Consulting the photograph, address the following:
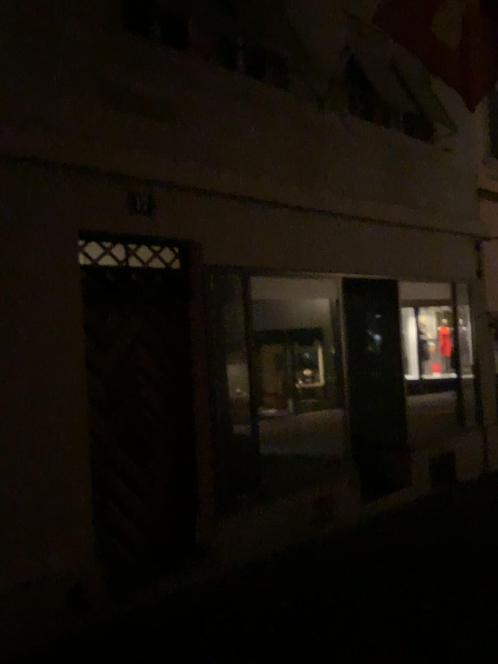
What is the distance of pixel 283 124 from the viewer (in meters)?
4.97

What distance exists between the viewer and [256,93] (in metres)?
4.74

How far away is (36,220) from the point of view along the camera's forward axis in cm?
334

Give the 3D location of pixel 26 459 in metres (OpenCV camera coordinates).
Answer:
(-1.28, 0.78, 3.24)

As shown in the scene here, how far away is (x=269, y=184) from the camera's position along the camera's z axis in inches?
186

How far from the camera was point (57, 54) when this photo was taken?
136 inches

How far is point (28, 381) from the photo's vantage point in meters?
3.26

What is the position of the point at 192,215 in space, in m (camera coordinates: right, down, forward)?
(-0.42, -0.82, 4.18)

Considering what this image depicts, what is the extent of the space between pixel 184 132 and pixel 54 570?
3063 millimetres

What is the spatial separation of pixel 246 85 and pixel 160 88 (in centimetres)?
92

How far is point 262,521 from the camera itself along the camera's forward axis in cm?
450

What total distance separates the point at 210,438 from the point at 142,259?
1.44 metres

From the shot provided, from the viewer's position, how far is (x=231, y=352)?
4391 mm

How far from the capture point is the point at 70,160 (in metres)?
3.43

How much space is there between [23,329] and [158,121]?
5.77 ft

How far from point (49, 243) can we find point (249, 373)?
1879 millimetres

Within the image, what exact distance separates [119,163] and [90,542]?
7.97ft

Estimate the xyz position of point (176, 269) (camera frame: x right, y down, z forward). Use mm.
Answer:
(-555, -427, 4344)
